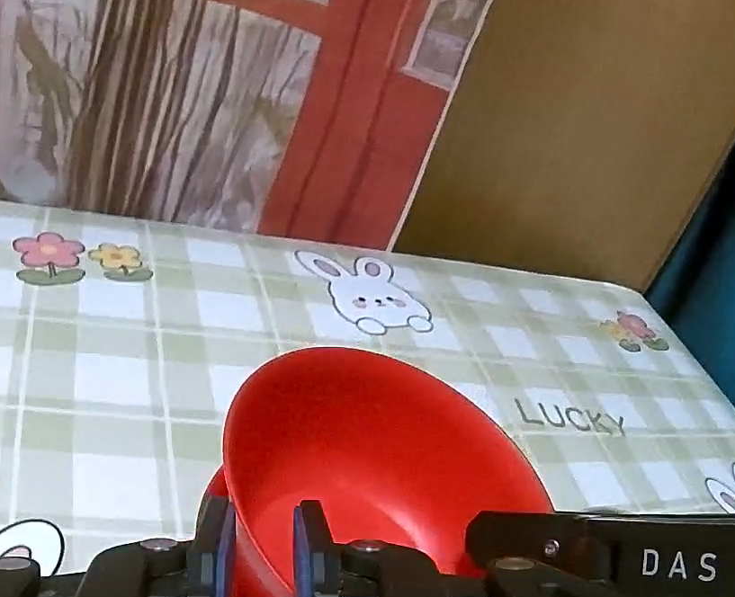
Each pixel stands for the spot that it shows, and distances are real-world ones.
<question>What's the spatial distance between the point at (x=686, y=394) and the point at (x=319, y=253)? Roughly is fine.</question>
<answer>0.32 m</answer>
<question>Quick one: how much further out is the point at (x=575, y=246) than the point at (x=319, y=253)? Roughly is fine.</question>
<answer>0.15 m</answer>
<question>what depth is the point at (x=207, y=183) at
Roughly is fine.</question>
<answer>0.46 m</answer>
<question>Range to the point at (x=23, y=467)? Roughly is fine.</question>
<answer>0.23 m</answer>
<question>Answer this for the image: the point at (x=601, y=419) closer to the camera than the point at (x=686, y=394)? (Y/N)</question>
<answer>Y</answer>
